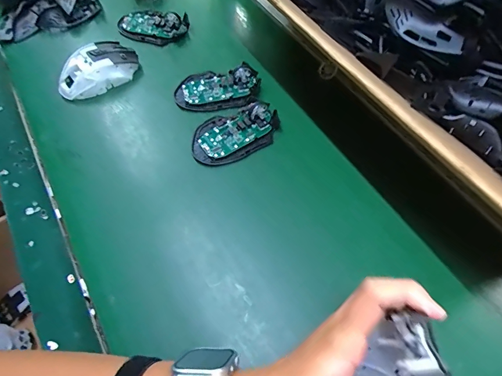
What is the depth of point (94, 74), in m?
0.48
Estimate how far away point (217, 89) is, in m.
0.47
